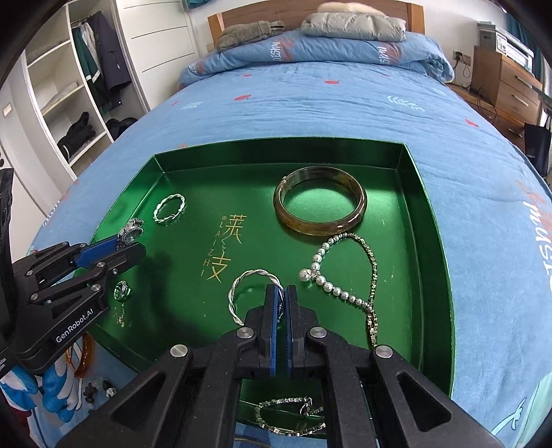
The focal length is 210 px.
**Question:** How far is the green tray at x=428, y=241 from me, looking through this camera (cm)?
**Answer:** The camera sees the green tray at x=428, y=241 at a depth of 11.8 centimeters.

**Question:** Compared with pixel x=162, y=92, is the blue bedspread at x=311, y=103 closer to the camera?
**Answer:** yep

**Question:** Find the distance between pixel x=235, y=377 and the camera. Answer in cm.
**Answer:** Pixel x=235, y=377 lies at roughly 5.7 centimeters from the camera.

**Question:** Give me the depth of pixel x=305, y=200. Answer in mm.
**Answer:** Seen from the camera, pixel x=305, y=200 lies at a depth of 180 millimeters.

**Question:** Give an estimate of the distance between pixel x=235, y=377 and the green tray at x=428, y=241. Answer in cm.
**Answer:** The real-world distance between pixel x=235, y=377 and the green tray at x=428, y=241 is approximately 13.5 centimeters.

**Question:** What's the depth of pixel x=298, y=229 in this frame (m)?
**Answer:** Relative to the camera, pixel x=298, y=229 sits at a depth of 0.157 meters.

